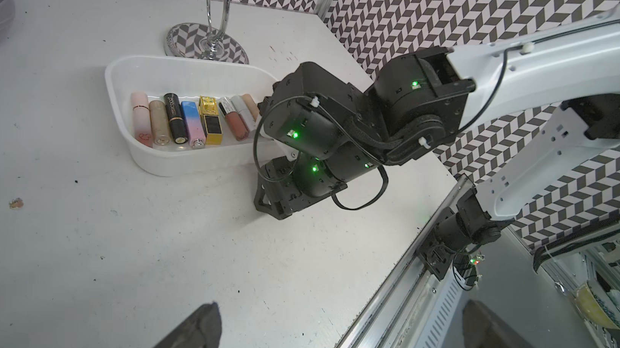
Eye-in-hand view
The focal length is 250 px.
Q1. Please estimate how far the storage box at (179,160) lies ahead of the gripper tips along its pointing axis. [centimeters] Just the number.
A1. 23.1

Q2. Left or right of the gripper: the storage box at (179,160)?
A2. left

